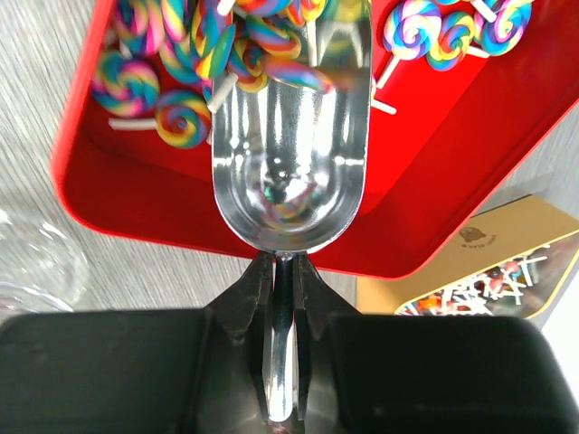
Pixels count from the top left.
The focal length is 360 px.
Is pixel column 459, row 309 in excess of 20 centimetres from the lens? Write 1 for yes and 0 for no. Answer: 1
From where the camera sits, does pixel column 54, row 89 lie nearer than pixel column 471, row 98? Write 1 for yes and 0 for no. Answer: 1
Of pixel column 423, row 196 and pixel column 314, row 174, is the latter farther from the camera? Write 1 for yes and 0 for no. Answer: 0
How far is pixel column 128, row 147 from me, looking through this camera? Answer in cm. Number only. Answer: 16.2
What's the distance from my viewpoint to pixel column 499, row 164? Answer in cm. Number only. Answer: 18.1
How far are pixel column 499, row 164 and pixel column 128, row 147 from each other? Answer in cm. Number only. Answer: 18.4
